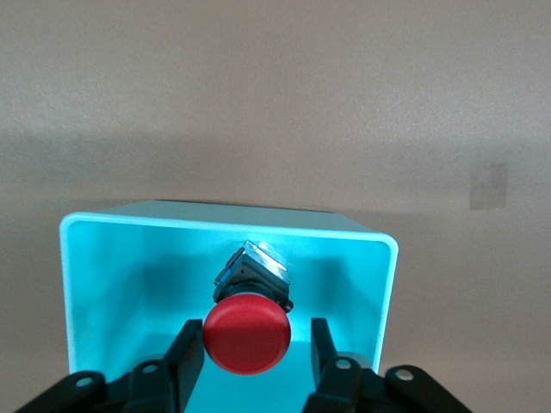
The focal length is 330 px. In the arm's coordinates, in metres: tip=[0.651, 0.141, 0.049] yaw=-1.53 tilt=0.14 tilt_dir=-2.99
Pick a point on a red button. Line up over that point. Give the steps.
Red button: at (246, 335)
Where the gripper would land: (257, 336)
Gap right in the image ~ -0.003 m
Gap up in the image ~ 0.013 m
Image right, in the arm's axes = (cos(yaw), sin(yaw)) = (cos(-1.53), sin(-1.53)) = (0.041, -0.999)
Image up, in the arm's axes = (-sin(yaw), cos(yaw)) = (0.999, 0.041)
Move = gap right * image right + gap up * image up = -0.003 * (0.041, -0.999) + 0.013 * (0.999, 0.041) = (0.013, 0.004) m
Target = tip + move = (0.651, 0.141) + (0.013, 0.004) = (0.664, 0.145) m
Length of the move = sqrt(0.013**2 + 0.004**2) = 0.014 m
Already lined up (within 0.02 m)? 0.014 < 0.02, so yes
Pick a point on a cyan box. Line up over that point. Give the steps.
Cyan box: at (90, 284)
Where the gripper would land: (257, 336)
Gap right in the image ~ -0.079 m
Gap up in the image ~ 0.028 m
Image right, in the arm's axes = (cos(yaw), sin(yaw)) = (cos(-1.53), sin(-1.53)) = (0.041, -0.999)
Image up, in the arm's axes = (-sin(yaw), cos(yaw)) = (0.999, 0.041)
Move = gap right * image right + gap up * image up = -0.079 * (0.041, -0.999) + 0.028 * (0.999, 0.041) = (0.025, 0.080) m
Target = tip + move = (0.651, 0.141) + (0.025, 0.080) = (0.676, 0.221) m
Length of the move = sqrt(0.025**2 + 0.080**2) = 0.084 m
Already lined up (within 0.02 m)? 0.084 >= 0.02, so no
